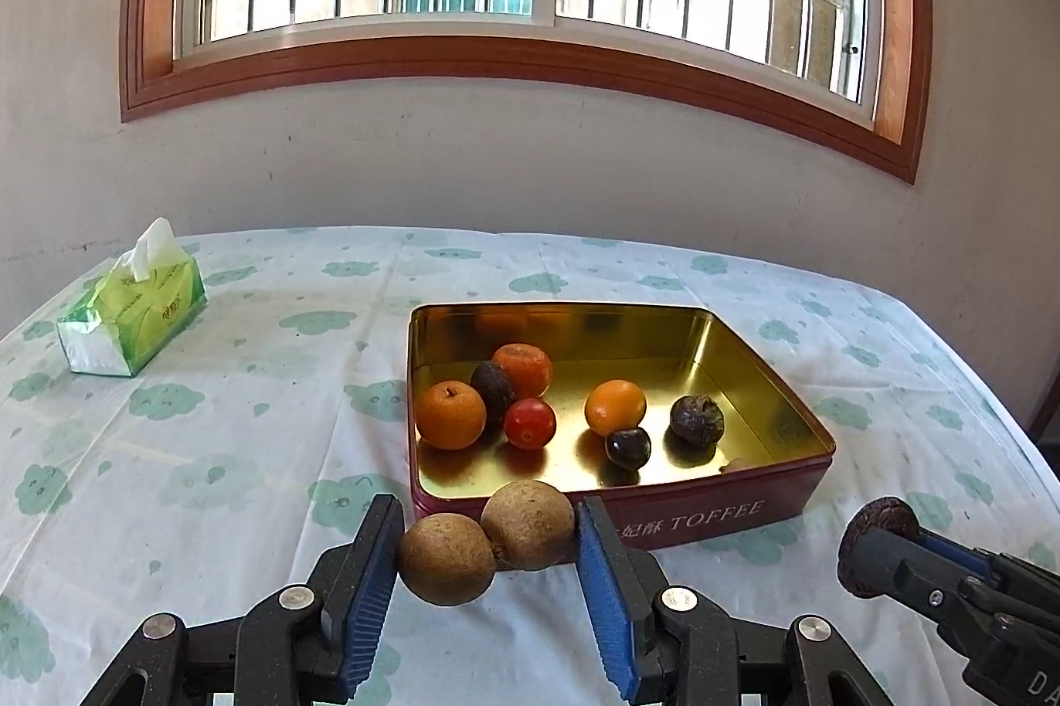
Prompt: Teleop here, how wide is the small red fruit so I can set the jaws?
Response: About 1 inch.

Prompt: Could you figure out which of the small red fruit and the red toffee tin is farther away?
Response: The small red fruit.

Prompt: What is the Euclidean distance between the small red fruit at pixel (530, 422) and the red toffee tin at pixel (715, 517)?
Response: About 5 inches.

